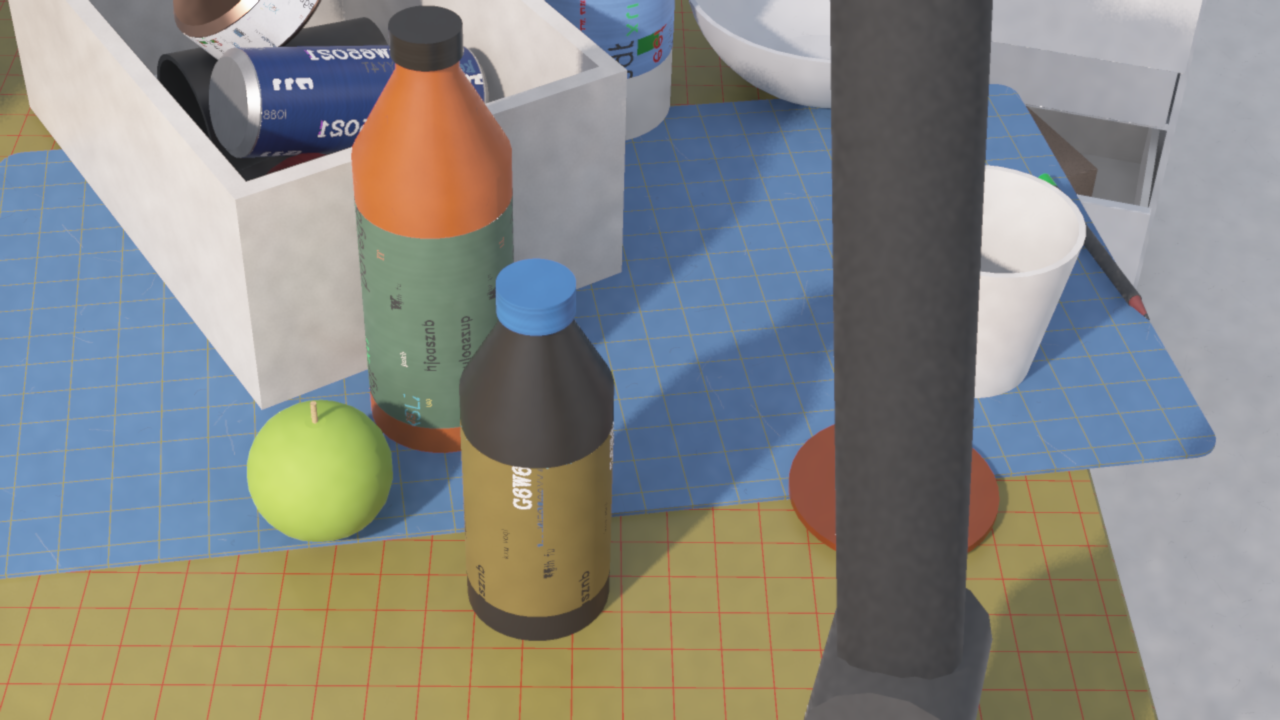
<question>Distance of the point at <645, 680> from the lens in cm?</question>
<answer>80.5 cm</answer>
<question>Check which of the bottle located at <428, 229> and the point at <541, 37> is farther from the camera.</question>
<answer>the point at <541, 37></answer>
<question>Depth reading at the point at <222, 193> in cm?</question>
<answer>85.6 cm</answer>
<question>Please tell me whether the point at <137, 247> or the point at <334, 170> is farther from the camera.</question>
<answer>the point at <137, 247></answer>
